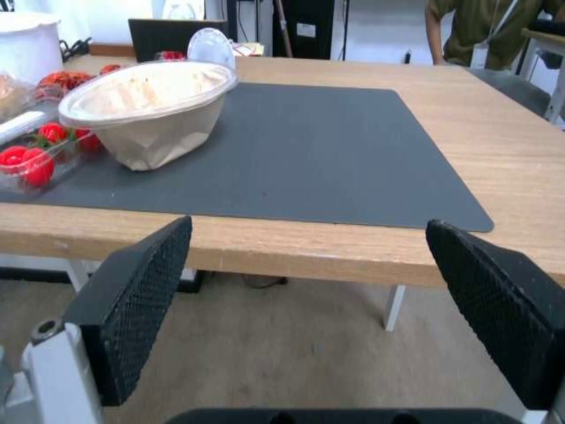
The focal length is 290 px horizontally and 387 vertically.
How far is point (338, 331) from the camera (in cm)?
109.8
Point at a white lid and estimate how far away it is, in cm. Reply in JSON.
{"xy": [152, 90], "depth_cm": 38.8}
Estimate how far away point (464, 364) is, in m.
1.02
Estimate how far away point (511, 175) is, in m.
0.35
